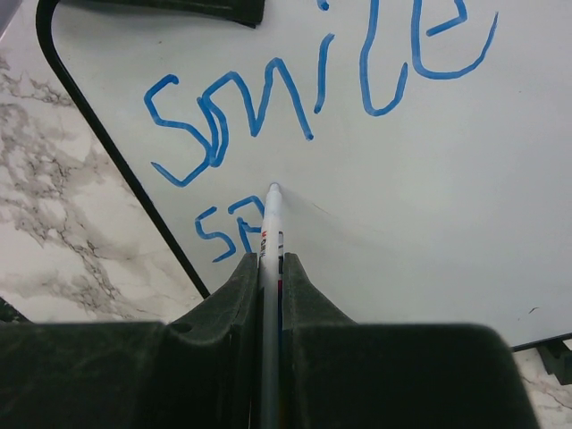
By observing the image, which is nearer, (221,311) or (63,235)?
(221,311)

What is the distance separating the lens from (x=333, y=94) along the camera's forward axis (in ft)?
0.538

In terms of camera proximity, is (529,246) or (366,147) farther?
(529,246)

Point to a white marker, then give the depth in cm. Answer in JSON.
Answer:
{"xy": [271, 219], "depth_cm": 15.6}

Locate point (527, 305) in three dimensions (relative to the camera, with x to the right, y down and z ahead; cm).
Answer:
(16.0, 5.9, 23.2)

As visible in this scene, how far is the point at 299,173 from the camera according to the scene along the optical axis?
0.184 meters

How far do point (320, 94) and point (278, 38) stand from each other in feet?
0.100

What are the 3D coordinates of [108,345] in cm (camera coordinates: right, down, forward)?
(-1.7, 1.2, 3.3)

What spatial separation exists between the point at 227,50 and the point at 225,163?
0.174 feet

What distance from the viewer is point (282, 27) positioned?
0.491 feet

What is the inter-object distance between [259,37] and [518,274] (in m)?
0.206

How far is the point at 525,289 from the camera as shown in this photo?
8.85 inches

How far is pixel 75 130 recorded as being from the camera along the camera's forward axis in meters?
0.398

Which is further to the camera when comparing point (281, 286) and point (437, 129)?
point (437, 129)

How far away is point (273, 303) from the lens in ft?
0.324

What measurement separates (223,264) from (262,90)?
0.104 m

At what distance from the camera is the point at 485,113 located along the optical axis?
0.553ft

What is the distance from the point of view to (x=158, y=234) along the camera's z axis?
0.353 metres
